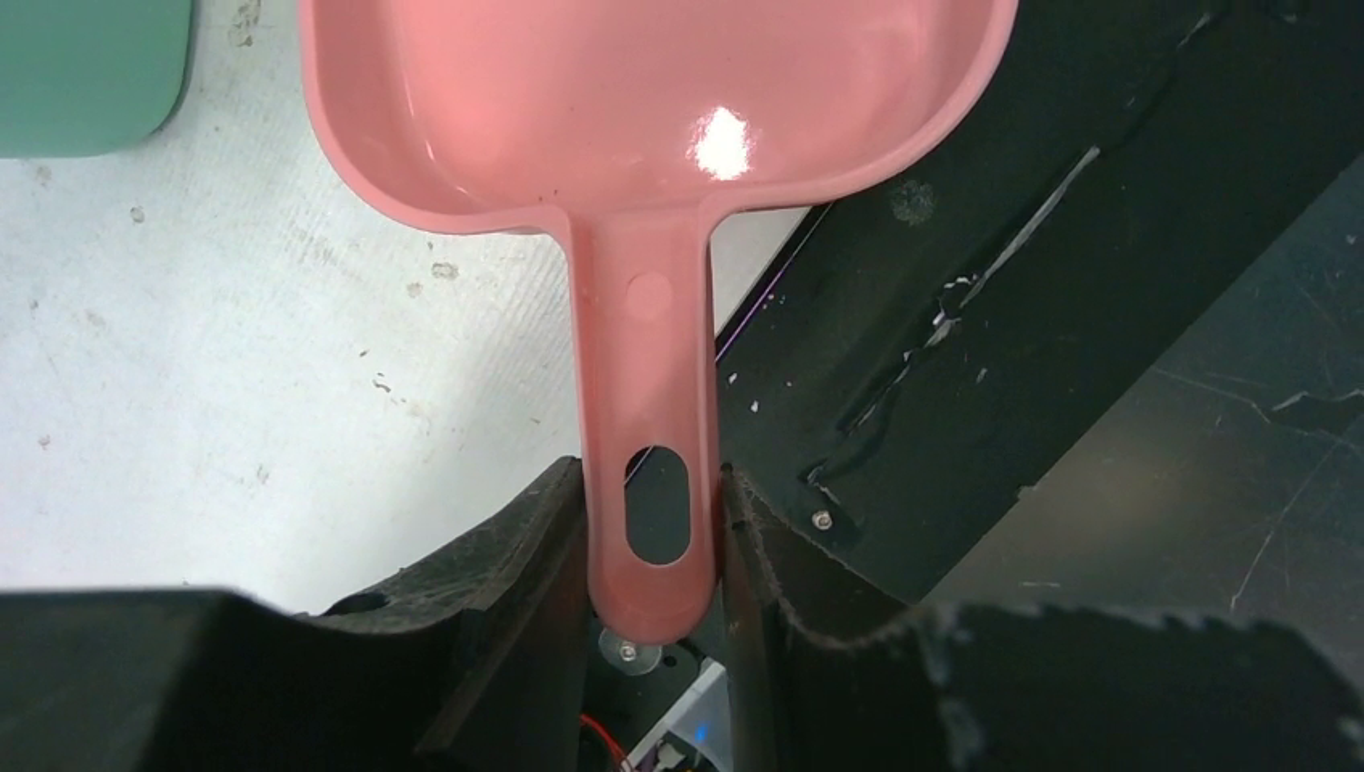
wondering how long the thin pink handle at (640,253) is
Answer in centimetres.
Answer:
Roughly 8.0 cm at its longest.
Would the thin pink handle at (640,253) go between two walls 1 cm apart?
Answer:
Nope
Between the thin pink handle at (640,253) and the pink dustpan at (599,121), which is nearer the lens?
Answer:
I'd say the thin pink handle.
